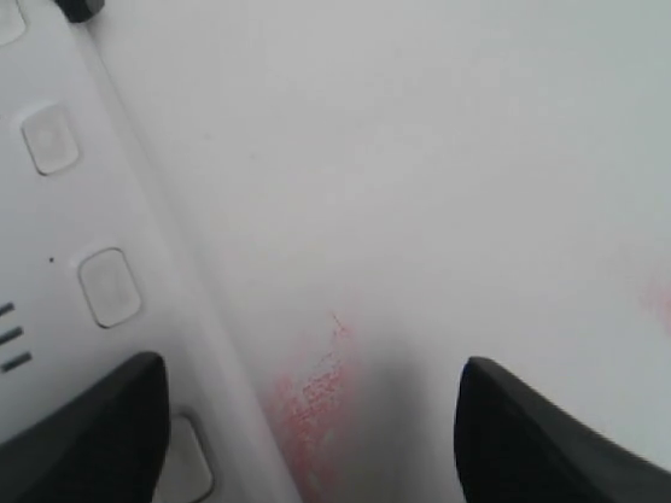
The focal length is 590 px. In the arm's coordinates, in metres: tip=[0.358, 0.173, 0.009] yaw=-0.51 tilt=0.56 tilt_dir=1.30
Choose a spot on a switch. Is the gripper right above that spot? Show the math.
Switch: pixel (184, 460)
Spot straight below the gripper: (326, 423)
Gap right in the picture ≈ -0.027 m
Gap up in the picture ≈ -0.006 m
Picture right, in the arm's axes = (cos(yaw), sin(yaw)) = (cos(-0.51), sin(-0.51)) = (0.873, -0.488)
Picture up, in the arm's axes = (-sin(yaw), cos(yaw)) = (0.488, 0.873)
Move = gap right · picture right + gap up · picture up = -0.027 · (0.873, -0.488) + (-0.006) · (0.488, 0.873) = (-0.026, 0.008) m
Target = tip + move = (0.358, 0.173) + (-0.026, 0.008) = (0.332, 0.181) m
Length of the move = √((-0.026)² + 0.008²) = 0.027 m
Lined up (within 0.02 m)? 0.027 ≥ 0.02, so no
